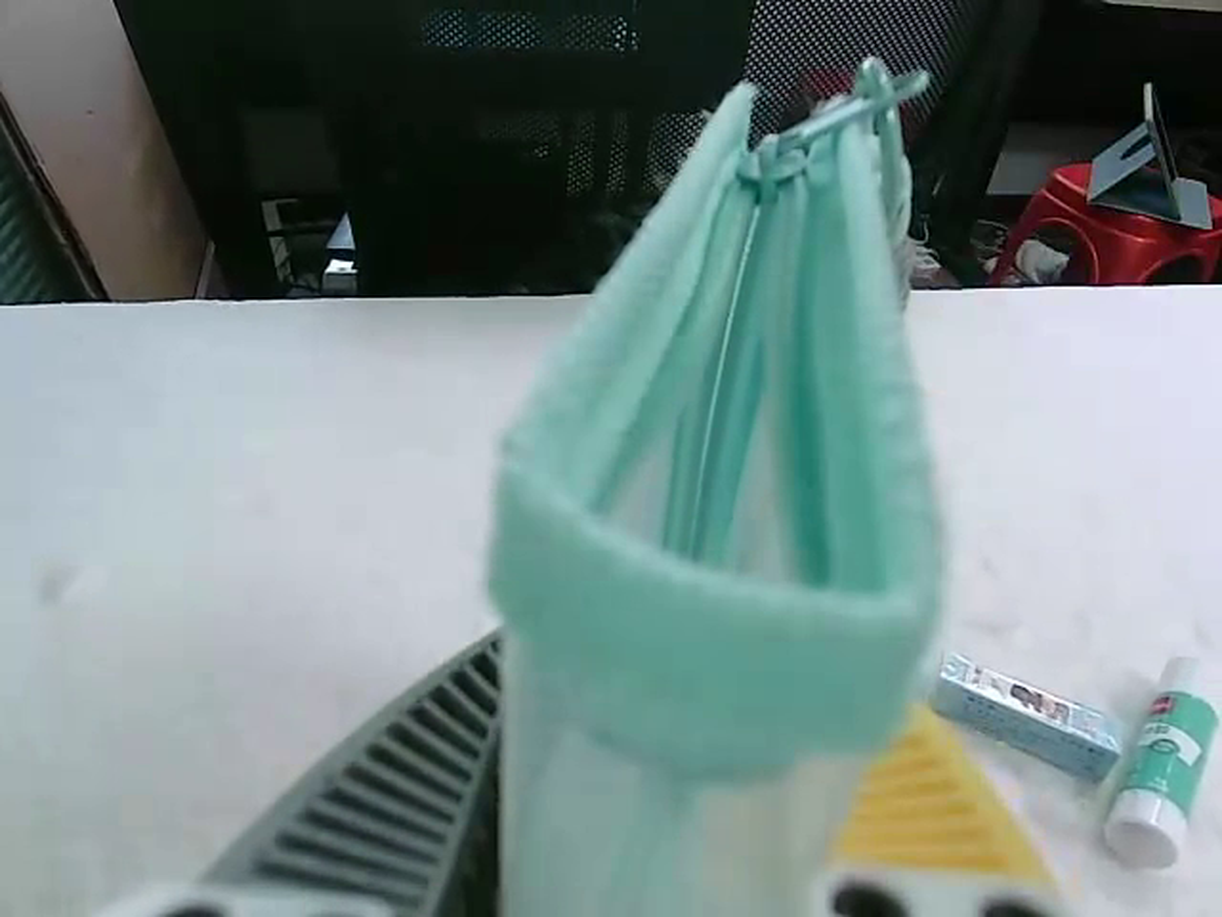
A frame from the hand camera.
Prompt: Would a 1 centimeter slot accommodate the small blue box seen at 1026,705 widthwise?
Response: no

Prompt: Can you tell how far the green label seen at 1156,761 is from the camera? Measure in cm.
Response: Maybe 26.4 centimeters.

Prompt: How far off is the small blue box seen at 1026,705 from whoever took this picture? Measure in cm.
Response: The small blue box seen at 1026,705 sits about 27.8 centimeters away.

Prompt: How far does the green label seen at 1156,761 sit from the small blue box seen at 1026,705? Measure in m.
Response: Just about 0.038 meters.

